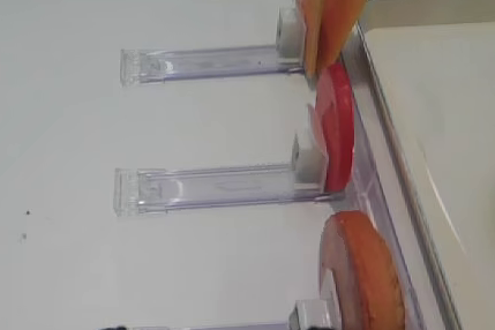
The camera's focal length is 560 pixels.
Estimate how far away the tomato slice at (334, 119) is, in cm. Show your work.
Real size ≈ 8.0 cm
Endpoints: (330, 65), (341, 190)
Size in pixels = √((341 - 330)² + (190 - 65)²) = 125 px
Distance from the camera = focal length · real size / size in pixels = 560 · 8.0 / 125 = 35.8 cm
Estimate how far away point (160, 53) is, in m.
0.50
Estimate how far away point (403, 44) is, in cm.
48.8
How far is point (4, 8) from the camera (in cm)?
54.6
